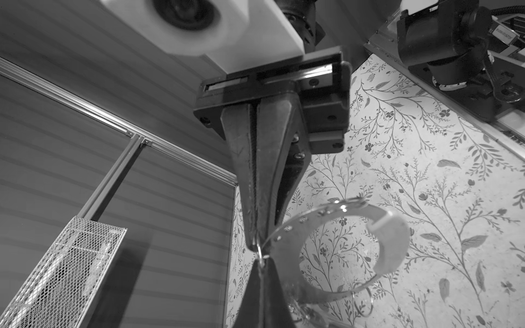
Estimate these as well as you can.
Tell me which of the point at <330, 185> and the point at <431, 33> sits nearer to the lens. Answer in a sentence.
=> Checking the point at <330, 185> against the point at <431, 33>, the one with less depth is the point at <431, 33>.
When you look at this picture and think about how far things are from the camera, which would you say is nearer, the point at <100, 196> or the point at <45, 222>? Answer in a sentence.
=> Checking the point at <100, 196> against the point at <45, 222>, the one with less depth is the point at <45, 222>.
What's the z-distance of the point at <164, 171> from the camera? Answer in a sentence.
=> The z-distance from the camera to the point at <164, 171> is 74.2 cm.
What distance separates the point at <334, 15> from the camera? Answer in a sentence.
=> The estimated depth of the point at <334, 15> from the camera is 51.6 cm.
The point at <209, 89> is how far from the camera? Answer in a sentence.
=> The z-distance from the camera to the point at <209, 89> is 12.4 cm.
